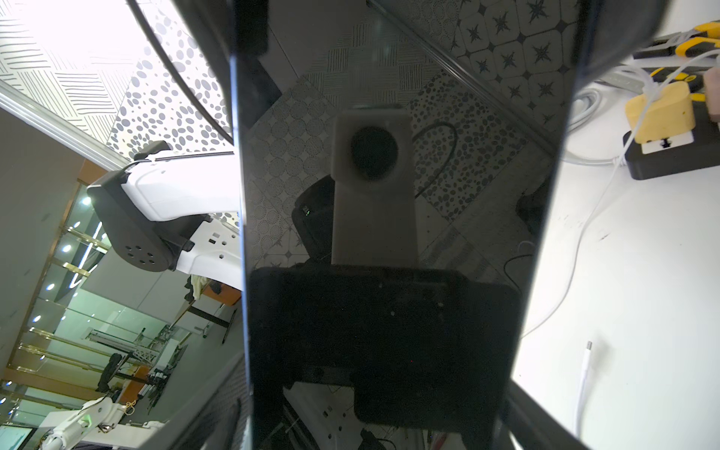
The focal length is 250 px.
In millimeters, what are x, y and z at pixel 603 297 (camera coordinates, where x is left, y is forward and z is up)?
(-263, 268, -76)

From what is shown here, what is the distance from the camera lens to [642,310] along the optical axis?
24.1 cm

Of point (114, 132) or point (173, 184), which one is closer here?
point (173, 184)

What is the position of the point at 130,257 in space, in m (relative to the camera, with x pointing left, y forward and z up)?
(0.265, 0.294, -0.041)

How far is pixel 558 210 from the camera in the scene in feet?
1.160

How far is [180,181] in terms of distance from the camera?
0.836 feet

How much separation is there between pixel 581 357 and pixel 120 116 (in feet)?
2.868

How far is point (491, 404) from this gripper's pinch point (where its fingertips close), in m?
0.047

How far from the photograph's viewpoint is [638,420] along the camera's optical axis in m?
0.209

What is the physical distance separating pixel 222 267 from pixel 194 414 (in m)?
0.299

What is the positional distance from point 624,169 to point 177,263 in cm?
57.9

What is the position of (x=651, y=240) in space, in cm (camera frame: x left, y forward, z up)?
(-31.0, 26.4, -2.0)

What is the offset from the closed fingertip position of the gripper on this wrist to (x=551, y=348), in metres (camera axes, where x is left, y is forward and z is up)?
(-0.215, 0.182, -0.081)

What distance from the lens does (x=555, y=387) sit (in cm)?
25.8

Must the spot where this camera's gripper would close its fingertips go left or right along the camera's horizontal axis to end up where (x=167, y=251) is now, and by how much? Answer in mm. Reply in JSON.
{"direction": "left", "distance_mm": 230}

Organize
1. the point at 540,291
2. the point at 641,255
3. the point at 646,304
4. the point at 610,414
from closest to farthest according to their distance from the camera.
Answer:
the point at 610,414 → the point at 646,304 → the point at 641,255 → the point at 540,291

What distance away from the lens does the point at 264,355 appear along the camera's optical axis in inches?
2.61

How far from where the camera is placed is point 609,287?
0.882 feet

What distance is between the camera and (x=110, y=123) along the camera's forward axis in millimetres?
559

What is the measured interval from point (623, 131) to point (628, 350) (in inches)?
10.89

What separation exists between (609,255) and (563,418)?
0.171 metres

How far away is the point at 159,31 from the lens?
1.558 feet

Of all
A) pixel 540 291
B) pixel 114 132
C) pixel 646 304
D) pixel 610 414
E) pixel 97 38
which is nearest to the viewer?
pixel 610 414

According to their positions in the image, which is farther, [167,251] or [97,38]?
[97,38]

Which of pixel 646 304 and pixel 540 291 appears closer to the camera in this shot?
pixel 646 304

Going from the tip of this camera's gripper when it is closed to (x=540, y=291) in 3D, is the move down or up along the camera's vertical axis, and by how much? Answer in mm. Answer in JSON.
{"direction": "down", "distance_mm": 33}

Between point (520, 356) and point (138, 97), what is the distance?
801 millimetres
